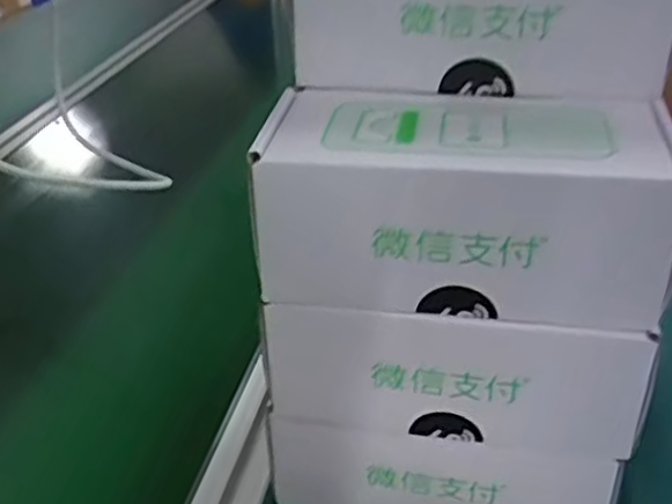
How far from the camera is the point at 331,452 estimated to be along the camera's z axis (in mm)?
435

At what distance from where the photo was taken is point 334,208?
1.149 feet

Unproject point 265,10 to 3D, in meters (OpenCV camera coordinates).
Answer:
(-0.038, -0.131, 0.426)

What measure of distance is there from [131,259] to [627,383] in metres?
0.385

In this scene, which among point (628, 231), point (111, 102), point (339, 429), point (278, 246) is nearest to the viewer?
point (628, 231)

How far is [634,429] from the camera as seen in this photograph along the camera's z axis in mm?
384

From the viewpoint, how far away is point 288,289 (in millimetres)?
377

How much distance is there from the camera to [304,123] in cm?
39.3

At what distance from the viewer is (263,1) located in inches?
16.61

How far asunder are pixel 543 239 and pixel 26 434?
51.3 cm

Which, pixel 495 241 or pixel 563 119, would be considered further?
pixel 563 119

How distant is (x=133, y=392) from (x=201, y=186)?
206mm

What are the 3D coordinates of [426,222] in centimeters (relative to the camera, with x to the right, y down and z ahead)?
(3.9, -1.3, 34.5)

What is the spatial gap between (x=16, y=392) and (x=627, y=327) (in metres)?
0.508

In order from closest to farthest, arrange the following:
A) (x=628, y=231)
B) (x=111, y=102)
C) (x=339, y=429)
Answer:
(x=628, y=231), (x=339, y=429), (x=111, y=102)

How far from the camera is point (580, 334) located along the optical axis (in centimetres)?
36.3

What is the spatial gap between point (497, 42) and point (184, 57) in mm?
208

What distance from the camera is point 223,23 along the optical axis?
1.516 feet

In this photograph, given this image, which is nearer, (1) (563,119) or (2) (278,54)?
(1) (563,119)

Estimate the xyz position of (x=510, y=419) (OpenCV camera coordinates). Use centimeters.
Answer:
(8.6, 8.3, 39.2)

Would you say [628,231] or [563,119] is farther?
[563,119]

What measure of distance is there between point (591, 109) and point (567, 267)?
0.094 m

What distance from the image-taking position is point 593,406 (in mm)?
382
